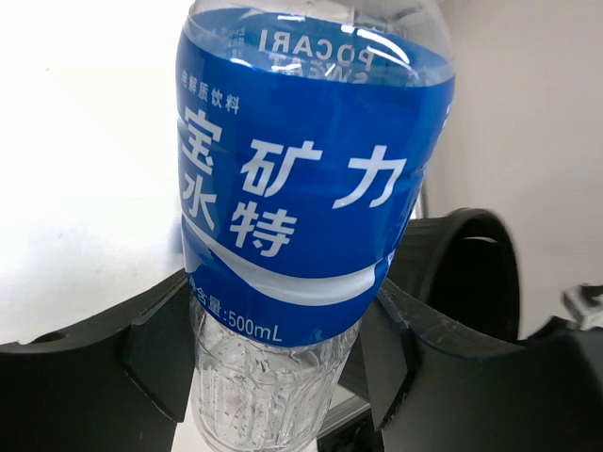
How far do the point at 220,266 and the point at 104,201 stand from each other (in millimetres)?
392

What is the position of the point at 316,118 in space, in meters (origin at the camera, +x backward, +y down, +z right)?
(-0.068, -0.020, 0.004)

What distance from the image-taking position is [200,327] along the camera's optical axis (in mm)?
114

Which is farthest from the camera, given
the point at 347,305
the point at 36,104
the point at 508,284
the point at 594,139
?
the point at 594,139

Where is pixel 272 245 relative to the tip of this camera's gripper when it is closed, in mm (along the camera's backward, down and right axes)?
(68, -13, 1)

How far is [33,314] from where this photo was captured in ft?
1.261

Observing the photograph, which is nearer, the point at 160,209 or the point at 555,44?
the point at 160,209

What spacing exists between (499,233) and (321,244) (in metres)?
0.392

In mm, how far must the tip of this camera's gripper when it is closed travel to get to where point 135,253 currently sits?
347

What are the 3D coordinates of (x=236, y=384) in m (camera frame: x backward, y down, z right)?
(-0.118, 0.050, -0.019)

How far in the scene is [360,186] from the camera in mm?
76

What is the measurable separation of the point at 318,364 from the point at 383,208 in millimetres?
55

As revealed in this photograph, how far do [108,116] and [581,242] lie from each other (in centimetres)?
72.9

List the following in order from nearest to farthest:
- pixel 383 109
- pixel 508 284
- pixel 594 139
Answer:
pixel 383 109, pixel 508 284, pixel 594 139

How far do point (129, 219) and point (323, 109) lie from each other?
42.3cm

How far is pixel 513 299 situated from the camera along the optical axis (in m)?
0.433

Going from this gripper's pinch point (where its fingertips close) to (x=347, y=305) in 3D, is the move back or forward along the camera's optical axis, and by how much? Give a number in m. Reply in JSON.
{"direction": "back", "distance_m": 0.053}

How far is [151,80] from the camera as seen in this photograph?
451 mm

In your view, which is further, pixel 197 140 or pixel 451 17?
pixel 451 17

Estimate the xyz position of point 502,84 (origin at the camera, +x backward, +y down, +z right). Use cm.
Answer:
(-66.8, -26.5, 38.0)

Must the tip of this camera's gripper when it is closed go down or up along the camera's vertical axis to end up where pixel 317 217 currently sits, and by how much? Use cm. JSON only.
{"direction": "up", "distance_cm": 1.9}

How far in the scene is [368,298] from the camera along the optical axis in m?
0.103

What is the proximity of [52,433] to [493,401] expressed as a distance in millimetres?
70

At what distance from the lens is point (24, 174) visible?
0.379m

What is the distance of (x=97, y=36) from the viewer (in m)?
0.416

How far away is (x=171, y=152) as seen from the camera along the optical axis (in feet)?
1.527

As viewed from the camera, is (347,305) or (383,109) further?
(347,305)
